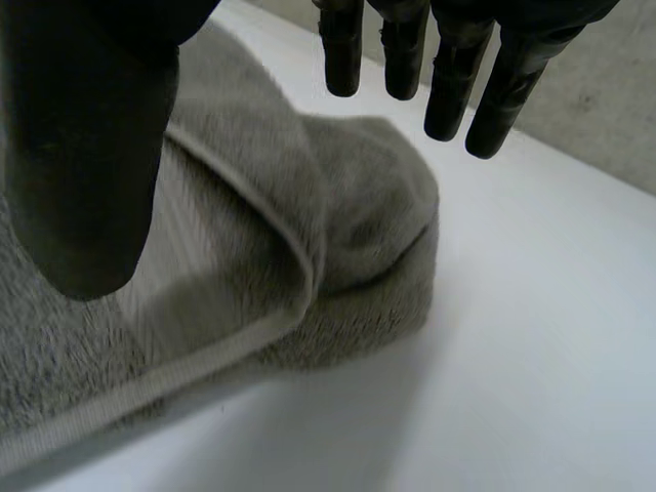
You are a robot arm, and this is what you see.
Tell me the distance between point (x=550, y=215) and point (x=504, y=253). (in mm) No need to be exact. 103 millimeters.
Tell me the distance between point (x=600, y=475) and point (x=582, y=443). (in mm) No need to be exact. 20 millimeters.
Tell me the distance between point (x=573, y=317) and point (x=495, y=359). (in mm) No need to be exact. 103 millimeters.
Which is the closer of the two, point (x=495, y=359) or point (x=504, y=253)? Point (x=495, y=359).
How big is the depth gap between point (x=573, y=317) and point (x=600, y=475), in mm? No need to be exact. 90 millimeters.
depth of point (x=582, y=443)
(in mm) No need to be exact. 277 millimeters.
